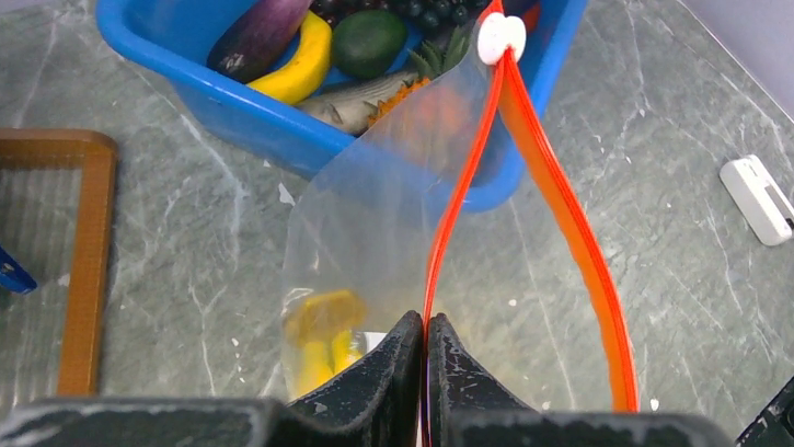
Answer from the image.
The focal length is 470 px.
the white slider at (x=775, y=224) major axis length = 102mm
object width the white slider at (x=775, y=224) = 46mm
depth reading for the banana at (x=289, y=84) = 424mm
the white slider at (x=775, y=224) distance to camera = 508mm
